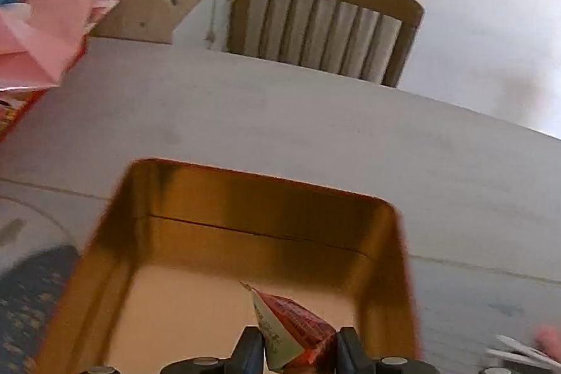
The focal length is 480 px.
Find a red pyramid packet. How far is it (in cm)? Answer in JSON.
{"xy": [297, 339], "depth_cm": 14.4}
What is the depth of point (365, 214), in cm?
32.1
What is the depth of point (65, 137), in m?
0.404
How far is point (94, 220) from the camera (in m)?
0.336
